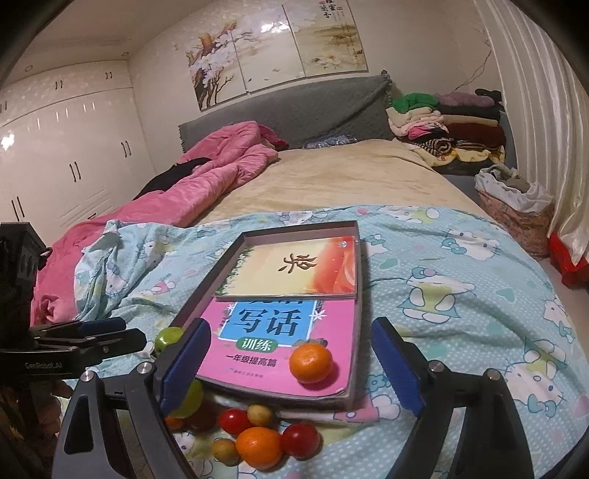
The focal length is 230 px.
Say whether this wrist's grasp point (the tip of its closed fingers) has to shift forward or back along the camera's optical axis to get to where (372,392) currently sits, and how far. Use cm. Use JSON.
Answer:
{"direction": "forward", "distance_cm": 3.7}

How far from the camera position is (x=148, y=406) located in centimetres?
5.0

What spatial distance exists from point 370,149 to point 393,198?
2.669ft

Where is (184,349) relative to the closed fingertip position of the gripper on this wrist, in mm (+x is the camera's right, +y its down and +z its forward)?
(-48, 3, -45)

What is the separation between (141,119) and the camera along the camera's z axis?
2.05m

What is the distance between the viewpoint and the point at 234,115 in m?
1.83

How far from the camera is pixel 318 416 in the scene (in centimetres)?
14.9

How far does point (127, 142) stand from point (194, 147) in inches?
47.82

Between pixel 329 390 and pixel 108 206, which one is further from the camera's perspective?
pixel 108 206

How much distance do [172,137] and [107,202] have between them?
42.55 inches

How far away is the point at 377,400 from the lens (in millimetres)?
158

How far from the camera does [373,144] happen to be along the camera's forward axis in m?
1.35

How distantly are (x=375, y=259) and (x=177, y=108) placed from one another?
2.79 metres

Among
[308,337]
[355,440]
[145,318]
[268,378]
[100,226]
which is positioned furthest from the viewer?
[100,226]

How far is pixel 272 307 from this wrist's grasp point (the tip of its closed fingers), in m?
0.16

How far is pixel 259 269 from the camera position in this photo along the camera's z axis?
351 millimetres

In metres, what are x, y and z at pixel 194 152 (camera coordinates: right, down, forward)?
(-0.863, -0.931, 1.705)

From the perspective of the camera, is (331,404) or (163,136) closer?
(331,404)

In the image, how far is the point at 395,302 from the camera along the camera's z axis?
23.9 cm

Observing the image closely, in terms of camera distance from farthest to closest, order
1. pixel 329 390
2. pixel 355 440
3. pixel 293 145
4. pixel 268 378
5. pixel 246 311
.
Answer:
1. pixel 293 145
2. pixel 246 311
3. pixel 268 378
4. pixel 329 390
5. pixel 355 440

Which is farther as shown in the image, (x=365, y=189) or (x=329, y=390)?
(x=365, y=189)

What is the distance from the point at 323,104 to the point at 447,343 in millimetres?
2027

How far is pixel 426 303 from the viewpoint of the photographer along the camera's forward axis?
0.22 metres

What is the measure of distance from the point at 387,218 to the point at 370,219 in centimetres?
3.4

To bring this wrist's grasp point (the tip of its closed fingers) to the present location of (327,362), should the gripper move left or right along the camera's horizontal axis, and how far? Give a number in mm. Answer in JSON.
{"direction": "right", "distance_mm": 29}

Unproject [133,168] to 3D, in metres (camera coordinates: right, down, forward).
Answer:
(-1.919, -1.083, 2.073)

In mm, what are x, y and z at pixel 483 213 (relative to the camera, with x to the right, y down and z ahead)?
(476, -111, 403)
